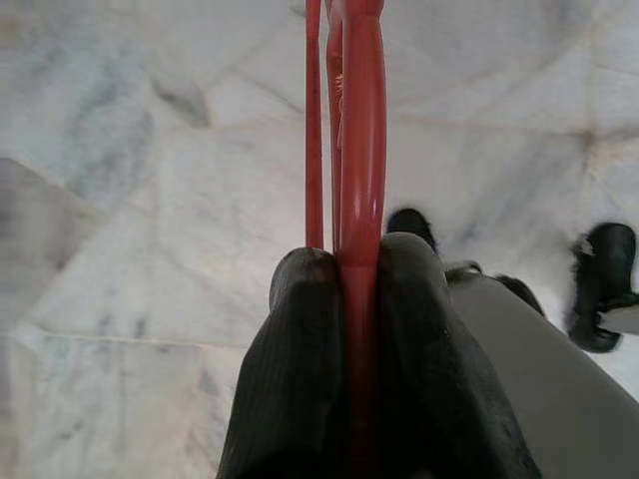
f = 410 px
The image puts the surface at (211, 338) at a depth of 70 centimeters.
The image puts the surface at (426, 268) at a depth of 8 centimeters.
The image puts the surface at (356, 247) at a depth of 8 centimeters.
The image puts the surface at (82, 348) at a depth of 76 centimeters.
